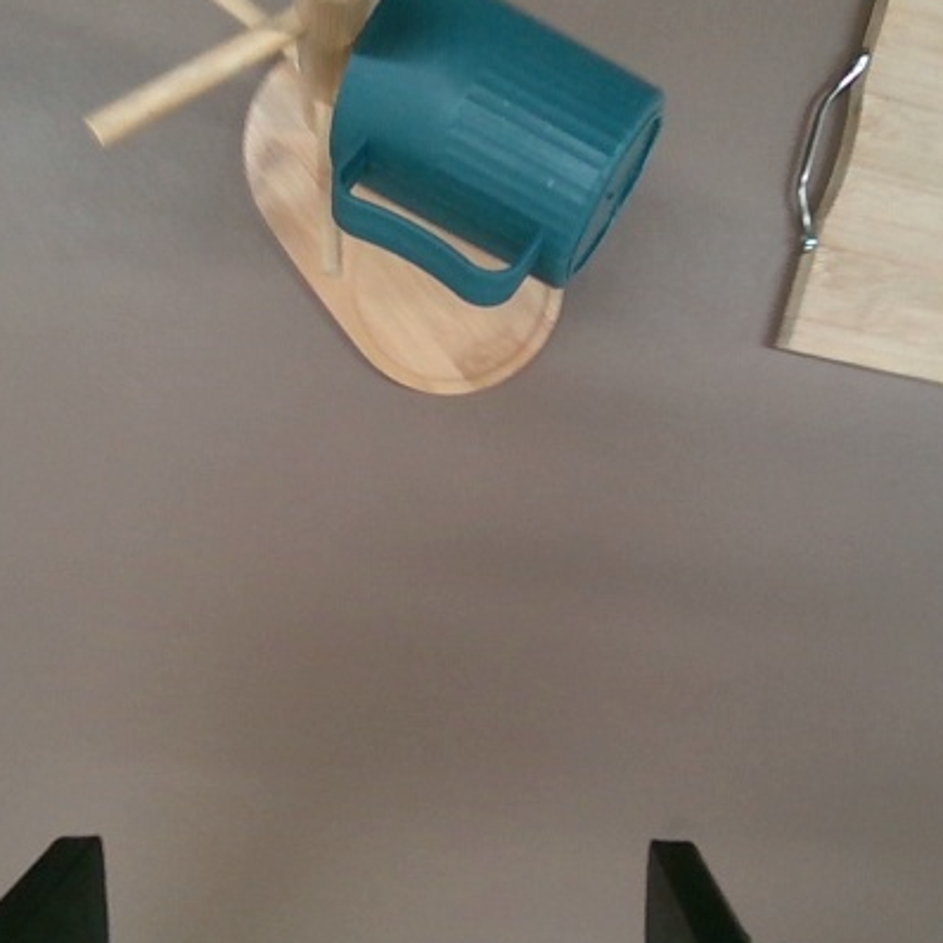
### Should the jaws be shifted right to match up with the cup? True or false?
true

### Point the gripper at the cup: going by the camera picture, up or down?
up

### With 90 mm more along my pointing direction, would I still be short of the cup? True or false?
true

